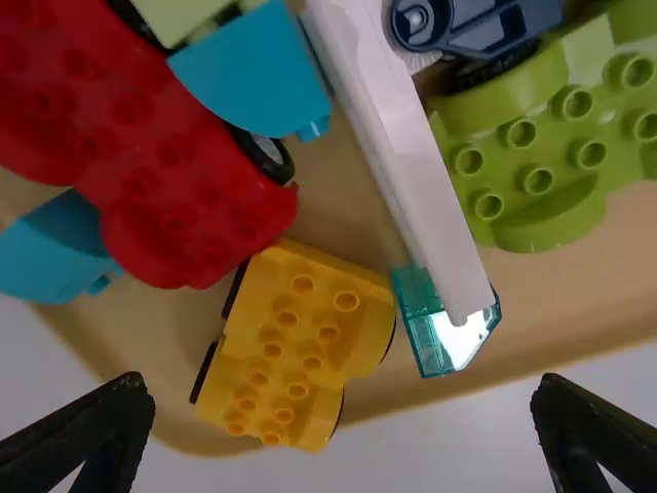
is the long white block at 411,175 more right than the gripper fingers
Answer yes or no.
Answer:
yes
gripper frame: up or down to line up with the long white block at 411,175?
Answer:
up
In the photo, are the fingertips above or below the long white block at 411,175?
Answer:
below
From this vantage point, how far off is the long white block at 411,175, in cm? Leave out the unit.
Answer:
11.2
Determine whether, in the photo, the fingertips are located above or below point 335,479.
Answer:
above
